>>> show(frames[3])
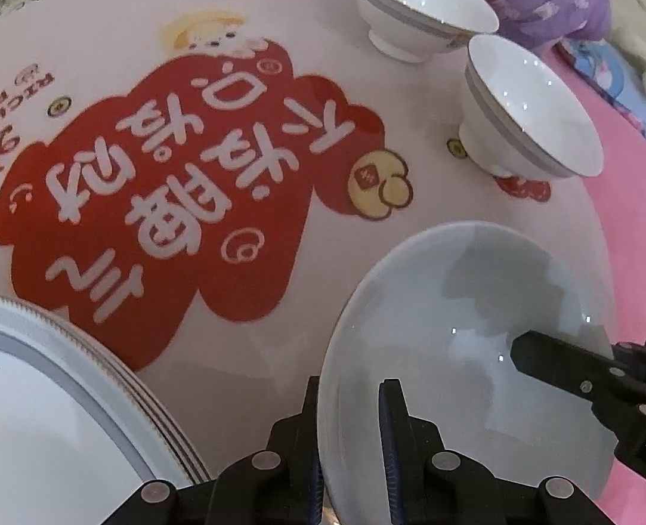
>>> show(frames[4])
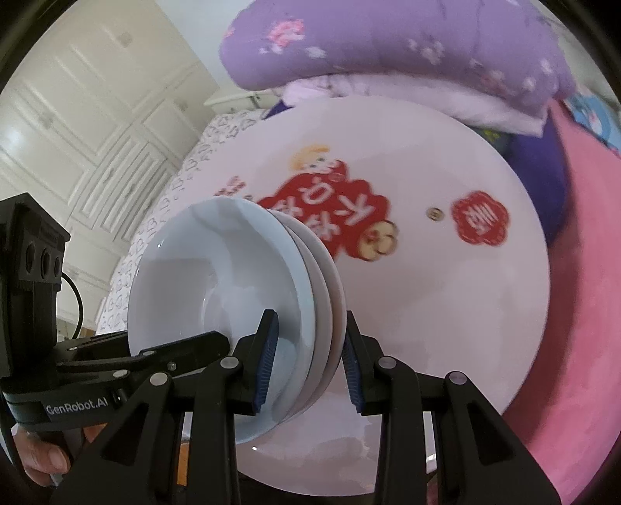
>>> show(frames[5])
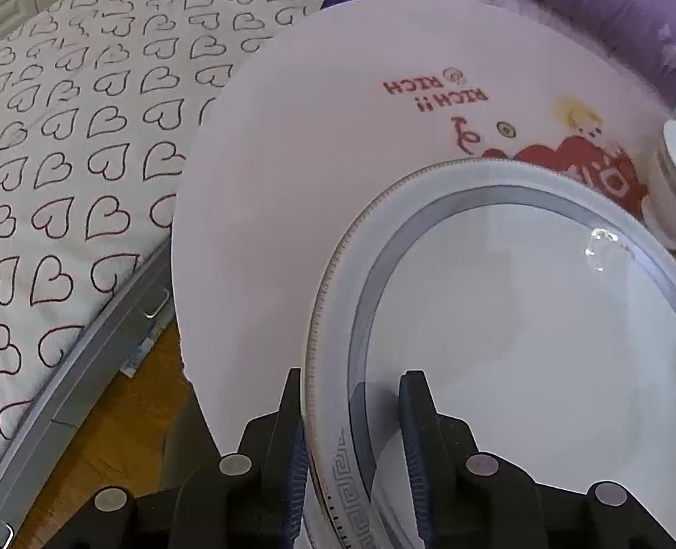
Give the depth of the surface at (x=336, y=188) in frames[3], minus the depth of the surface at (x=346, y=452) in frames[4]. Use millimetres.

80 mm

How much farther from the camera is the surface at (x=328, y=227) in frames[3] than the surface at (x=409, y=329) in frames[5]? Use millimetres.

92 mm

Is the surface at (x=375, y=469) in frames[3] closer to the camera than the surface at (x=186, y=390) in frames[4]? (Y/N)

N

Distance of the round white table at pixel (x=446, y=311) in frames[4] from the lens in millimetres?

191 mm

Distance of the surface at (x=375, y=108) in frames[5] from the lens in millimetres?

335 mm

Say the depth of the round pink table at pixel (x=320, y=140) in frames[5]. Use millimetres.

311 mm

